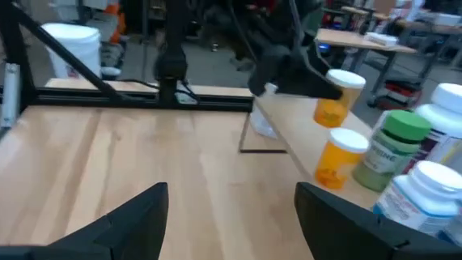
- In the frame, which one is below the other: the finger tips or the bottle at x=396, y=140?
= the finger tips
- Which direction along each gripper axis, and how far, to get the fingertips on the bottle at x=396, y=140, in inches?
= right by 8.2, down by 1.6, forward by 7.4
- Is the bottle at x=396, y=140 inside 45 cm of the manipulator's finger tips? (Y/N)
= Y
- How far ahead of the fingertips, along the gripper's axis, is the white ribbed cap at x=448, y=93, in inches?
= 8.0
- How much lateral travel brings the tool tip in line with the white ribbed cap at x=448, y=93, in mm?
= right by 264
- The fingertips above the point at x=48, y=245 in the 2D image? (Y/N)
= Y
